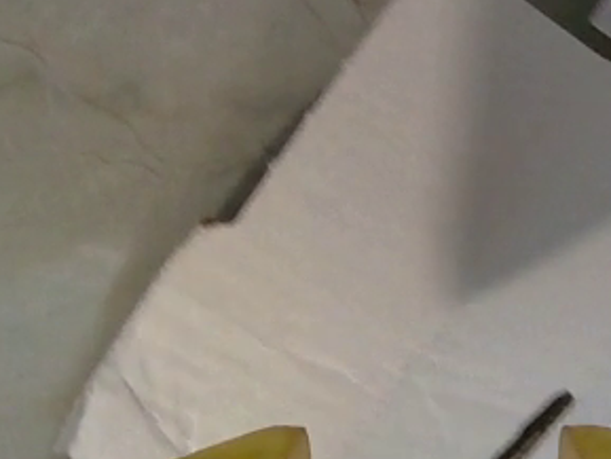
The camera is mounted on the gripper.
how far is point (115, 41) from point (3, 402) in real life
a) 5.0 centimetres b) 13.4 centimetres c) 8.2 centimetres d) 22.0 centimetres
a) 5.0 centimetres
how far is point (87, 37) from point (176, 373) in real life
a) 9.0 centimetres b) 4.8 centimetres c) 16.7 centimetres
b) 4.8 centimetres
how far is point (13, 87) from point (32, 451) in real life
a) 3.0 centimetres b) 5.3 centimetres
b) 5.3 centimetres
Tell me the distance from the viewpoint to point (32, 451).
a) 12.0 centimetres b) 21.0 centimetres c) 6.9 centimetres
a) 12.0 centimetres
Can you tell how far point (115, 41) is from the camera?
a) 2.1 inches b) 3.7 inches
b) 3.7 inches
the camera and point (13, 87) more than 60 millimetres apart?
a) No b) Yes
b) Yes
